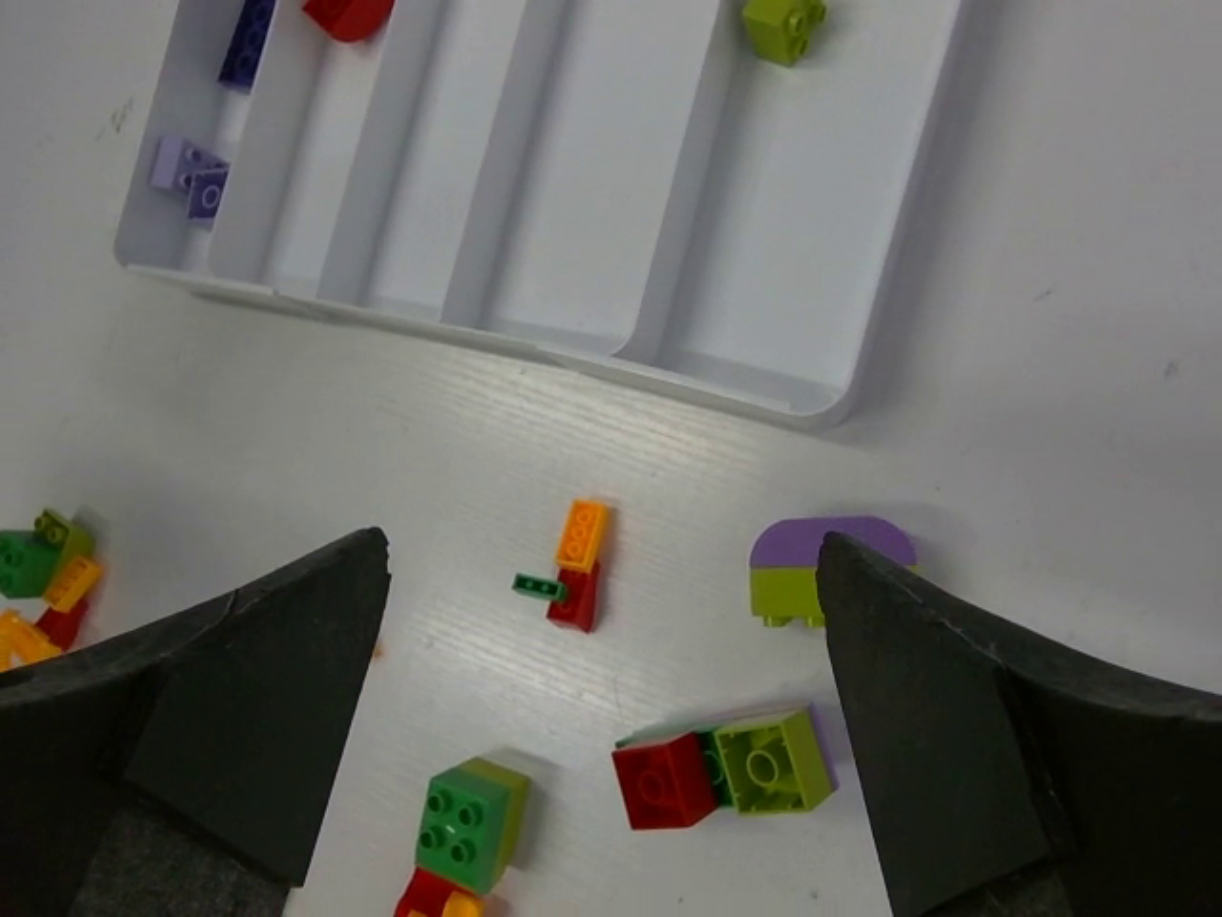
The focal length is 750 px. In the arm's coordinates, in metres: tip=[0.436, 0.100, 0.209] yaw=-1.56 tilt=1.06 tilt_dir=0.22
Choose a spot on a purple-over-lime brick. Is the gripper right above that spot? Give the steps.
Purple-over-lime brick: at (785, 553)
Spot straight below the gripper: (759, 557)
Error right in the image ≈ 0.011 m
Error up in the image ≈ 0.002 m
Image right, in the arm's axes = (cos(yaw), sin(yaw)) = (cos(-1.56), sin(-1.56)) = (0.011, -1.000)
Image up, in the arm's axes = (-sin(yaw), cos(yaw)) = (1.000, 0.011)
Move = error right · image right + error up · image up = 0.011 · (0.011, -1.000) + 0.002 · (1.000, 0.011) = (0.002, -0.011) m
Goal = tip + move = (0.436, 0.100) + (0.002, -0.011) = (0.438, 0.089) m
Length of the move = √(0.002² + (-0.011)²) = 0.011 m
Lined up (within 0.02 m)? 0.011 < 0.02, so yes
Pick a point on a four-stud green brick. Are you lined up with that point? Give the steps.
Four-stud green brick: at (474, 822)
Spot straight below the gripper: (759, 557)
Error right in the image ≈ -0.123 m
Error up in the image ≈ -0.113 m
Image right, in the arm's axes = (cos(yaw), sin(yaw)) = (cos(-1.56), sin(-1.56)) = (0.011, -1.000)
Image up, in the arm's axes = (-sin(yaw), cos(yaw)) = (1.000, 0.011)
Move = error right · image right + error up · image up = -0.123 · (0.011, -1.000) + (-0.113) · (1.000, 0.011) = (-0.114, 0.122) m
Goal = tip + move = (0.436, 0.100) + (-0.114, 0.122) = (0.322, 0.222) m
Length of the move = √((-0.114)² + 0.122²) = 0.167 m
Lined up (within 0.02 m)? 0.167 ≥ 0.02, so no
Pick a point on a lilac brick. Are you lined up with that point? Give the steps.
Lilac brick: at (191, 169)
Spot straight below the gripper: (759, 557)
Error right in the image ≈ -0.337 m
Error up in the image ≈ 0.233 m
Image right, in the arm's axes = (cos(yaw), sin(yaw)) = (cos(-1.56), sin(-1.56)) = (0.011, -1.000)
Image up, in the arm's axes = (-sin(yaw), cos(yaw)) = (1.000, 0.011)
Move = error right · image right + error up · image up = -0.337 · (0.011, -1.000) + 0.233 · (1.000, 0.011) = (0.229, 0.340) m
Goal = tip + move = (0.436, 0.100) + (0.229, 0.340) = (0.665, 0.440) m
Length of the move = √(0.229² + 0.340²) = 0.410 m
Lined up (within 0.02 m)? 0.410 ≥ 0.02, so no
